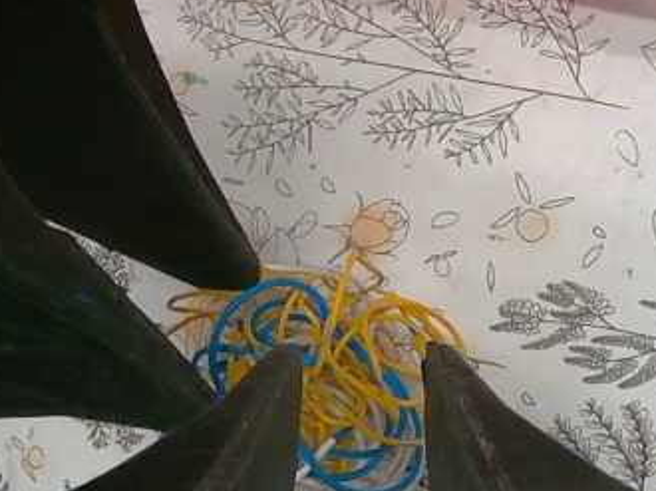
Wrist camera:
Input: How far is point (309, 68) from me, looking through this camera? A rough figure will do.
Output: The camera is 0.26 m from point (309, 68).
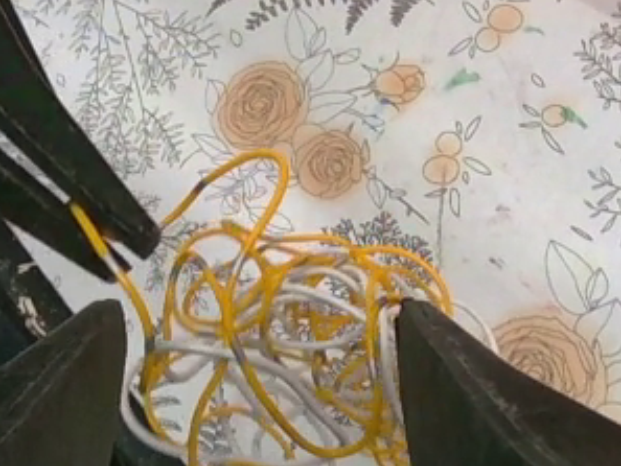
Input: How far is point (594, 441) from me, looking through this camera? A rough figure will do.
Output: The camera is 0.09 m from point (594, 441).
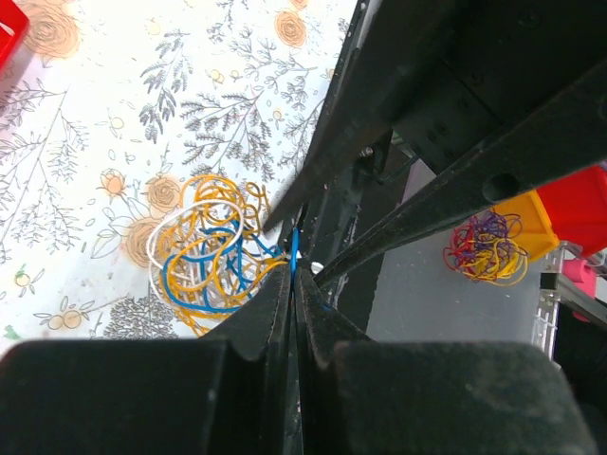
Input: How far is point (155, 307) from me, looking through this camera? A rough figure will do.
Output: The camera is 0.30 m from point (155, 307).
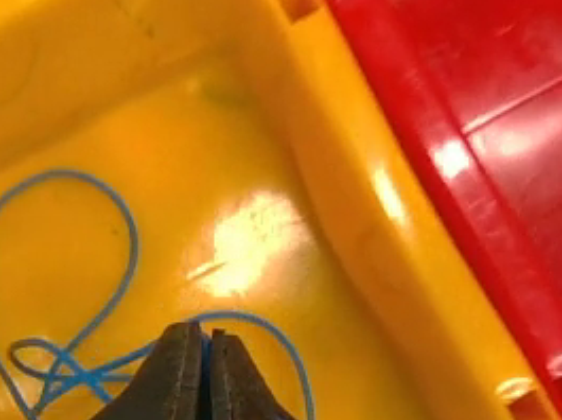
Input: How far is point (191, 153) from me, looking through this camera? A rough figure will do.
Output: The camera is 0.24 m from point (191, 153).
